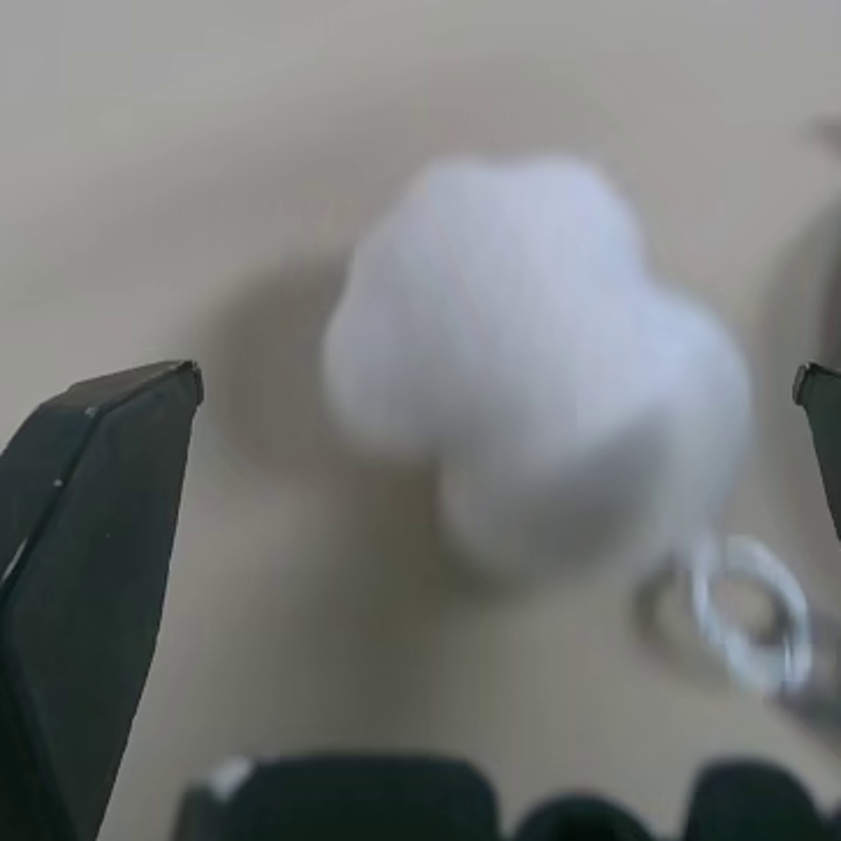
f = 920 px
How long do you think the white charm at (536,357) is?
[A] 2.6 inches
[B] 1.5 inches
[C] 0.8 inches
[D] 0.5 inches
[A]
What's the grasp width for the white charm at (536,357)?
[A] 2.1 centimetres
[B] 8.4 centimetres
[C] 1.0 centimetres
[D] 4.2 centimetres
[D]
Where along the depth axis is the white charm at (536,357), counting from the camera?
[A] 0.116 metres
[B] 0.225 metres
[A]
